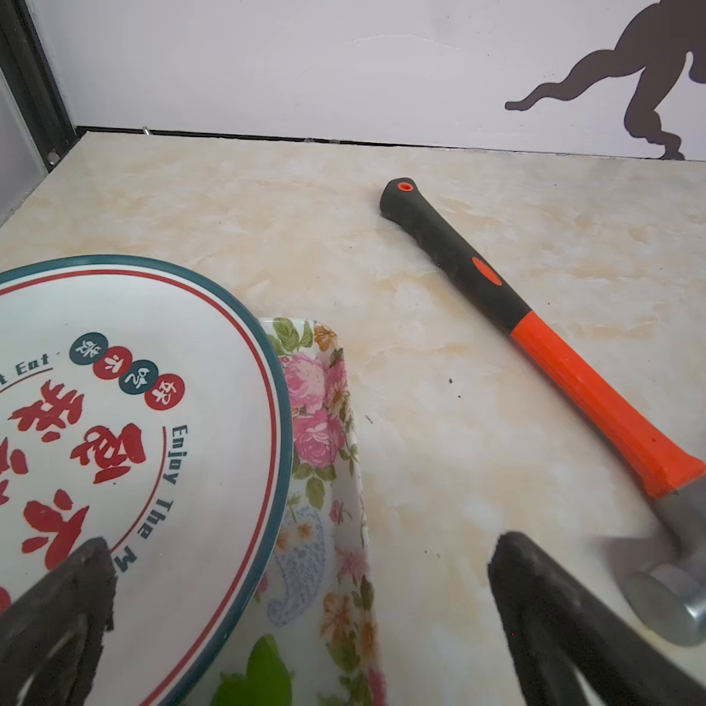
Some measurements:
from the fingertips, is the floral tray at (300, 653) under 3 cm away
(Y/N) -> N
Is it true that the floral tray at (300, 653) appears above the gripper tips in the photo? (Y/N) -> N
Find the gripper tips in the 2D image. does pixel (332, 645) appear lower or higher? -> lower
